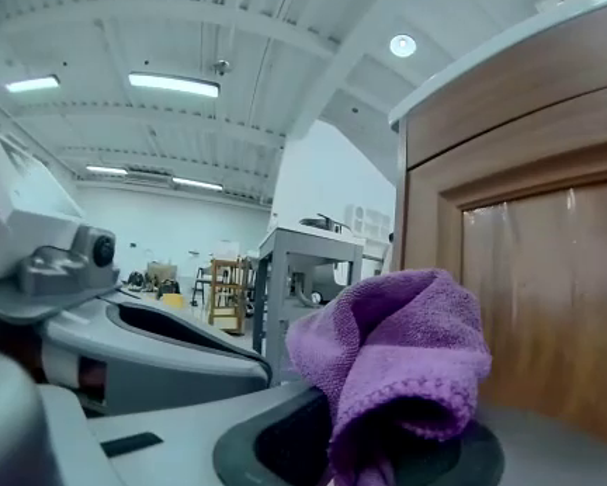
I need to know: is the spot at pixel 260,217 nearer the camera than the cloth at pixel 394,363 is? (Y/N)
N
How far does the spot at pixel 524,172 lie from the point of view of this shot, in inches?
3.0 in
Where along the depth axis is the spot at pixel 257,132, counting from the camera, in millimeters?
3628 mm
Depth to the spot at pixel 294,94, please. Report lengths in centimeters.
276.0 cm
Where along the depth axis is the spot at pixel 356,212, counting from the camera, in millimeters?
4068 mm
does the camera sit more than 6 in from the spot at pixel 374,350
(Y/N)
N
